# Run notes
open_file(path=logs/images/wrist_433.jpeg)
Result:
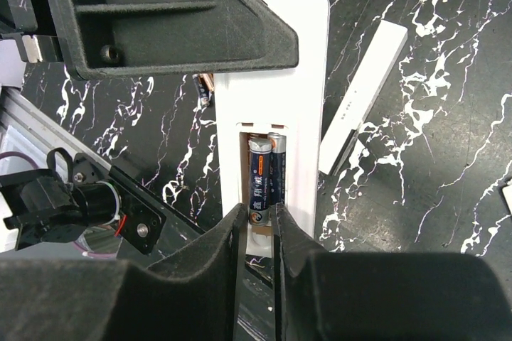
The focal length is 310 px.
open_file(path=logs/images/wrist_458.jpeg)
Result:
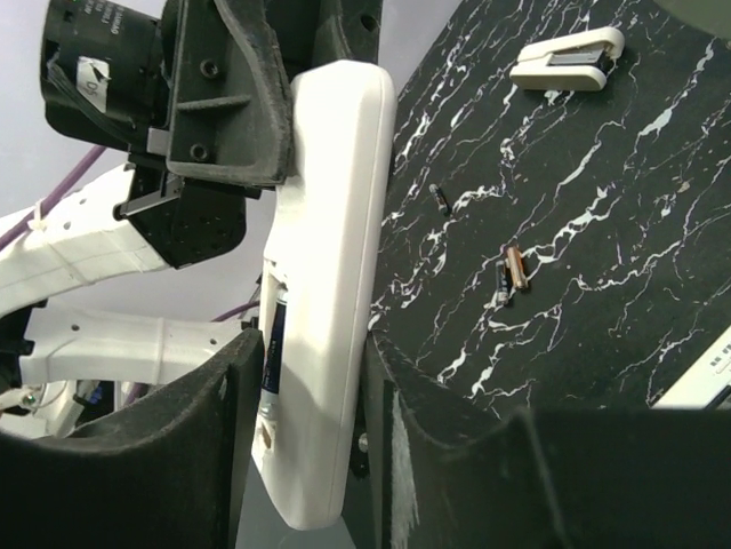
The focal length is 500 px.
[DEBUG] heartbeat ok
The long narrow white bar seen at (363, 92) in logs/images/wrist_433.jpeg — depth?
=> 290 mm or so.
